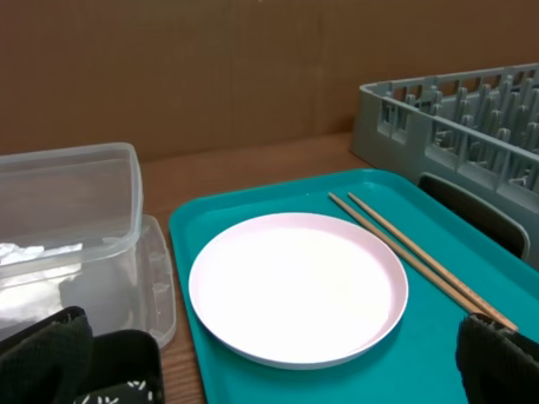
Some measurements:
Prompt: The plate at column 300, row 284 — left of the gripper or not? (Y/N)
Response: N

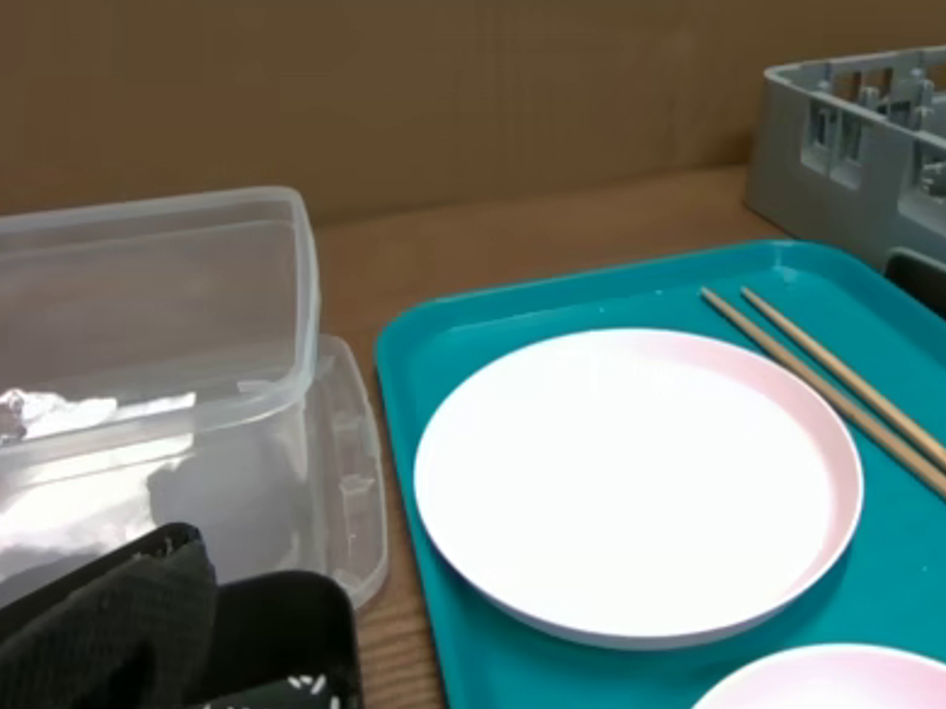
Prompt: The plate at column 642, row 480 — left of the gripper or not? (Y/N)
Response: N

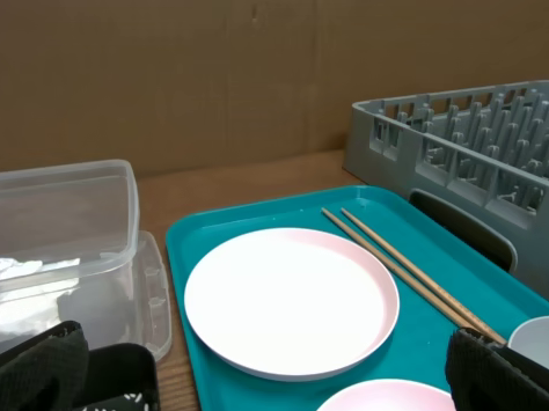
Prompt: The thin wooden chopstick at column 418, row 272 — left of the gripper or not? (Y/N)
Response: N

